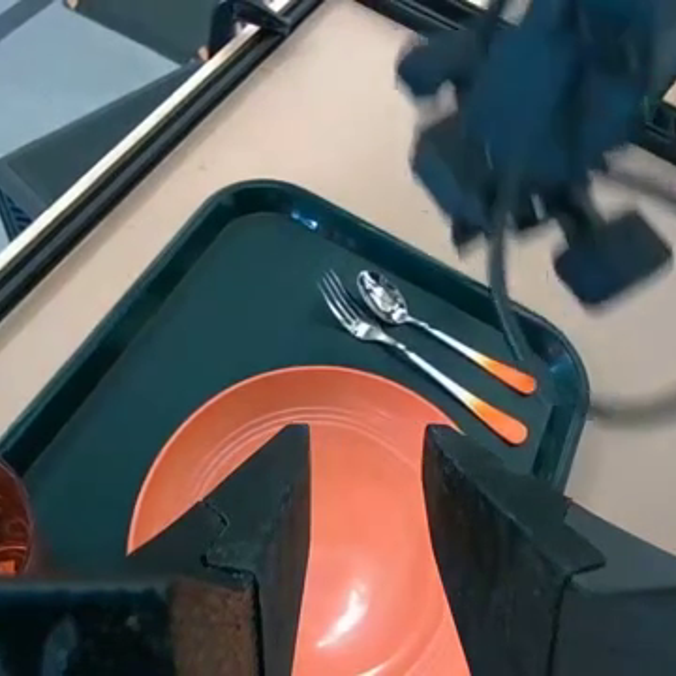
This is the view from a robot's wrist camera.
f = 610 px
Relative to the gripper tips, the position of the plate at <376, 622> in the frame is lower.
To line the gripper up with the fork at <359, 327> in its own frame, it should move 2.7 cm right and 10.5 cm down.
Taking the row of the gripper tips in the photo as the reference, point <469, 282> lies above it.
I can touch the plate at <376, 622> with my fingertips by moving 3.1 cm right, 25.6 cm down and 21.9 cm forward.
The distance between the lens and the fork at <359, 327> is 50.8 cm.
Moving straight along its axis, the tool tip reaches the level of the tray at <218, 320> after 38.2 cm.
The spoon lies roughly 41.4 cm from the fingertips.
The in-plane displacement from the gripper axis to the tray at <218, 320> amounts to 9.0 cm left and 9.8 cm down.
